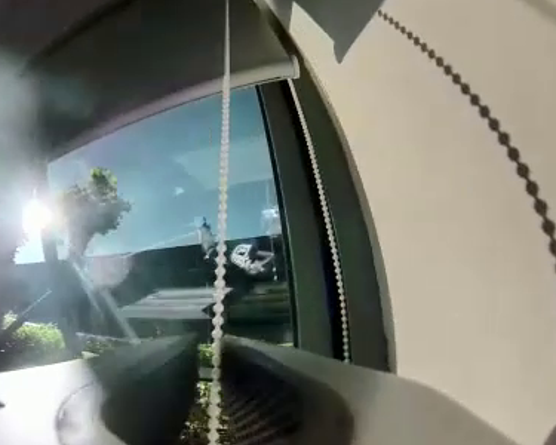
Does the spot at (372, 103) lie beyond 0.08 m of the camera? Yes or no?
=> Yes.
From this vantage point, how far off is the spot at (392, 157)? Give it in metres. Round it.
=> 0.16
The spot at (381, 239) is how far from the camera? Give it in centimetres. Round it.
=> 19
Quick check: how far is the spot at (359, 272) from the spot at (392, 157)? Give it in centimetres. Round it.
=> 10
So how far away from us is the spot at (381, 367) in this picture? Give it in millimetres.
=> 175
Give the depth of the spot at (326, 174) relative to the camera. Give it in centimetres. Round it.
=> 24
